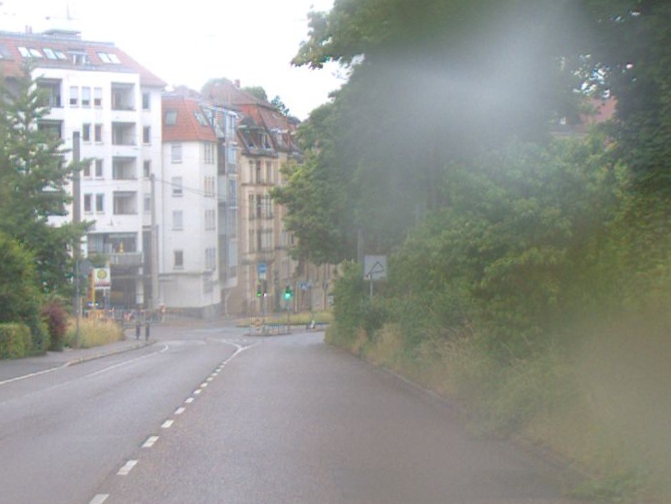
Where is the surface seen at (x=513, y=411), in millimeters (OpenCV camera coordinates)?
(2163, 1856, 19578)

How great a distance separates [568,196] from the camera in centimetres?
2277

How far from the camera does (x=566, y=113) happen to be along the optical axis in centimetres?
2901

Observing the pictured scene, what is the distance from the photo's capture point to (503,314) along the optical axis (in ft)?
77.4

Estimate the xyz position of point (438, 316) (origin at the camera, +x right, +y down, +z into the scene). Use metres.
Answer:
(1.95, 1.18, 30.62)

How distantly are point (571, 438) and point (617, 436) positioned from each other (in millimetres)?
2358

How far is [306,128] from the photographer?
47699 mm

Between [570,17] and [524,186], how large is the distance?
6.26 meters

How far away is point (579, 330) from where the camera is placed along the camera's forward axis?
22919mm

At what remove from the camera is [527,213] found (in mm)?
22084

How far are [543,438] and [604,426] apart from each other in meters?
2.95

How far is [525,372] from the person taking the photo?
796 inches

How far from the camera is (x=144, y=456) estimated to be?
16437 mm

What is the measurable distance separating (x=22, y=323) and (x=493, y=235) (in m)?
31.4

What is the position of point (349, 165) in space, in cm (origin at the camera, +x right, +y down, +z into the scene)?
(41, -239, 4711)

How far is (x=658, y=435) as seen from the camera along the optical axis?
42.9ft
